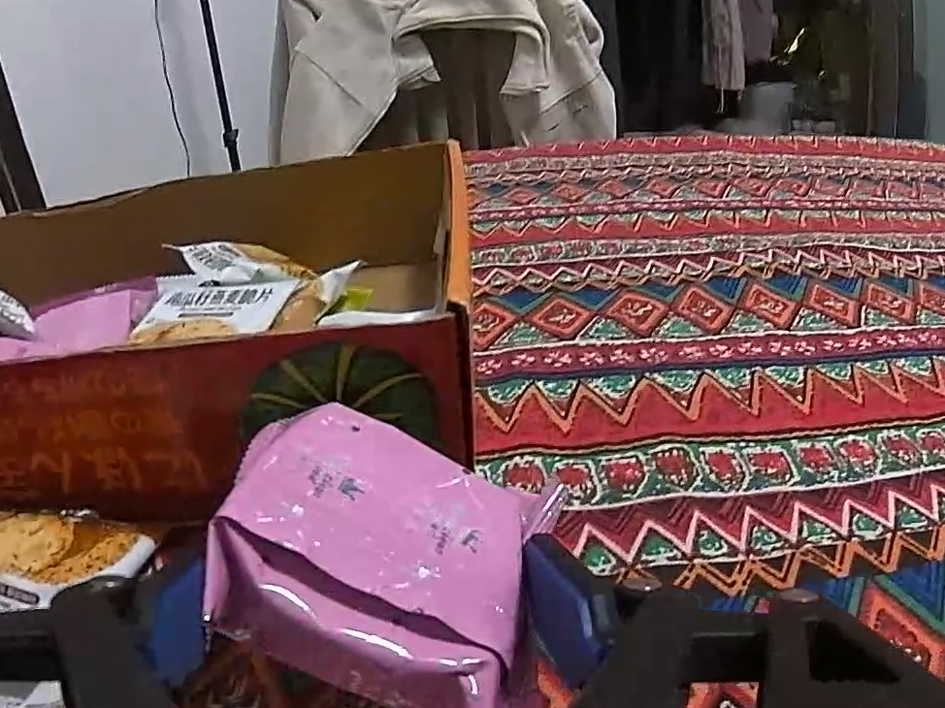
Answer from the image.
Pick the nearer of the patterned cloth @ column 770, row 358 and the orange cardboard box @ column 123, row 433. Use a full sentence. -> Comparing the patterned cloth @ column 770, row 358 and the orange cardboard box @ column 123, row 433, the smaller distance from the camera belongs to the orange cardboard box.
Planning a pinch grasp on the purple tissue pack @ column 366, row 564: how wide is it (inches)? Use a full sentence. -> Measured across, the purple tissue pack @ column 366, row 564 comes to 2.3 in.
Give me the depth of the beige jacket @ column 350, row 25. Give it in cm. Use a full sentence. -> The camera sees the beige jacket @ column 350, row 25 at a depth of 106.3 cm.
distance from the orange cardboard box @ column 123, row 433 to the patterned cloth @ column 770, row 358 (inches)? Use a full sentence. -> The straight-line distance between the orange cardboard box @ column 123, row 433 and the patterned cloth @ column 770, row 358 is 10.0 in.
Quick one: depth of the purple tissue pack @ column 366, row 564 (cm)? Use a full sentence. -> The camera sees the purple tissue pack @ column 366, row 564 at a depth of 12.4 cm.
